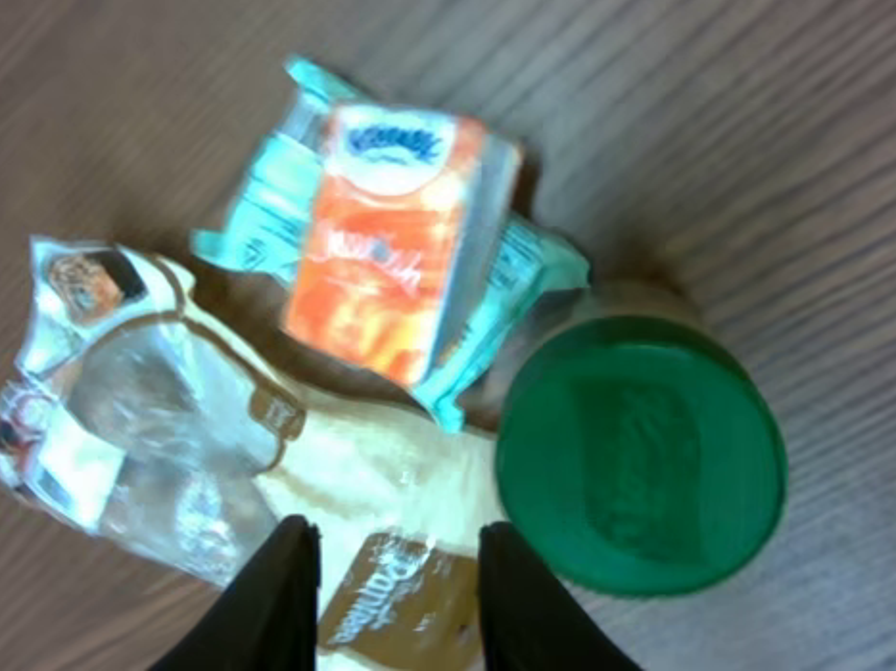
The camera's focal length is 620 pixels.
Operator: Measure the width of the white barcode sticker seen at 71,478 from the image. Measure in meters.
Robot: The white barcode sticker seen at 71,478 is roughly 0.029 meters across.
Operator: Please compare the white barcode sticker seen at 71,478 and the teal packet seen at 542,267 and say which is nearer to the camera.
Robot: In the depth comparison of the white barcode sticker seen at 71,478 and the teal packet seen at 542,267, the closer one is the teal packet.
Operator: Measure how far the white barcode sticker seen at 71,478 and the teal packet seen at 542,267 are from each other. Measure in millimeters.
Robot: The distance separating the white barcode sticker seen at 71,478 and the teal packet seen at 542,267 is roughly 180 millimeters.
